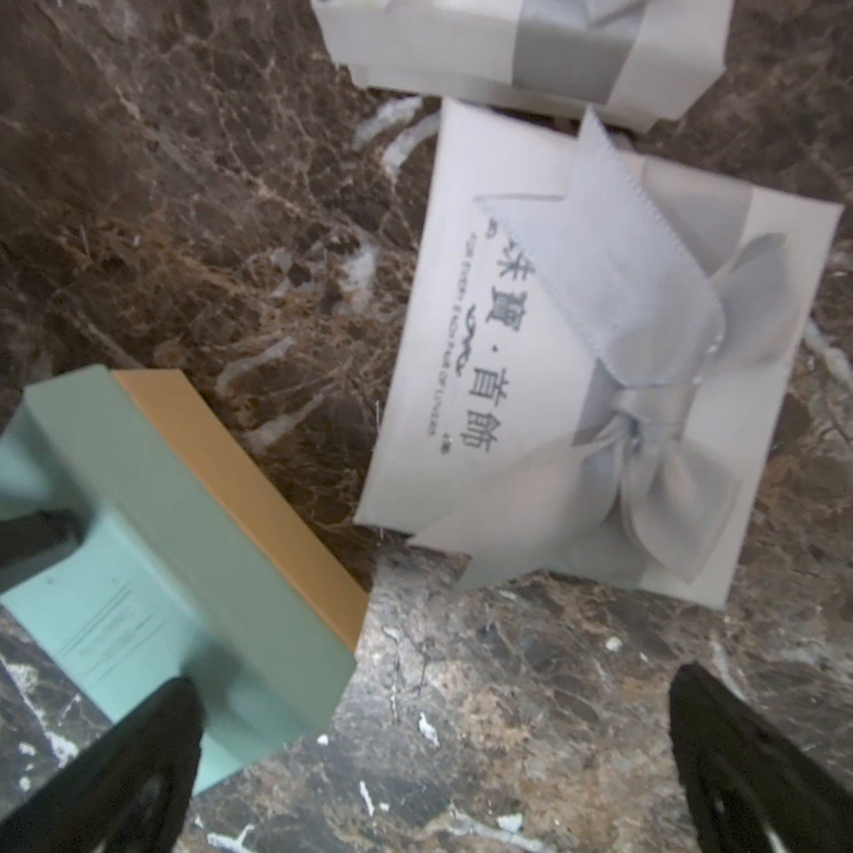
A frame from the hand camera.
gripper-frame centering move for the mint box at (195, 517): left: 5 centimetres and up: 3 centimetres
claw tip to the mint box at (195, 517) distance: 6 centimetres
